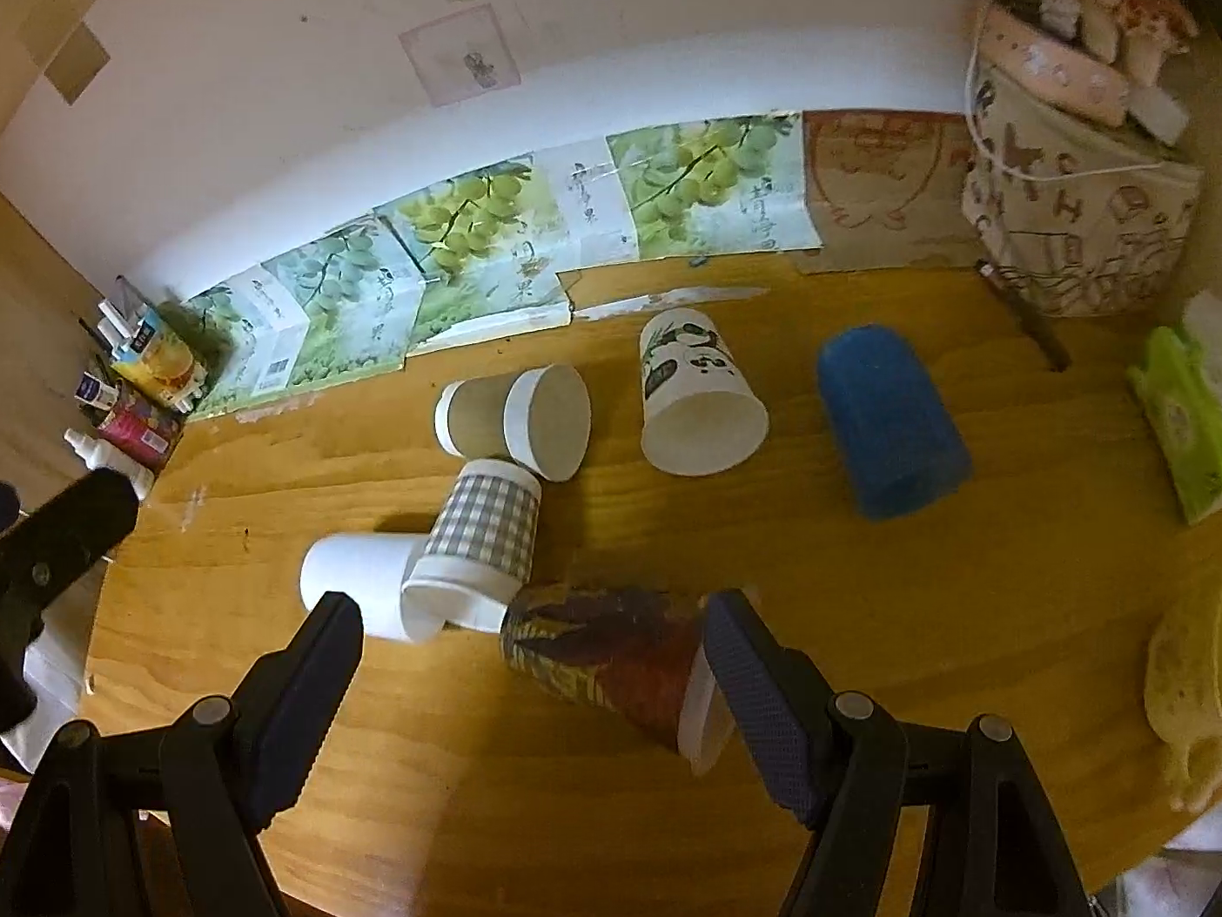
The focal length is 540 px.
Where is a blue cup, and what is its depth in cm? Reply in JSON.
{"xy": [901, 446], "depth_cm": 22.2}
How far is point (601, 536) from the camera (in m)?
0.318
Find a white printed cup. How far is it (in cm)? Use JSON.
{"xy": [702, 418], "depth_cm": 27.6}
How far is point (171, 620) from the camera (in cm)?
41.7
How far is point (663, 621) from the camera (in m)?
0.223
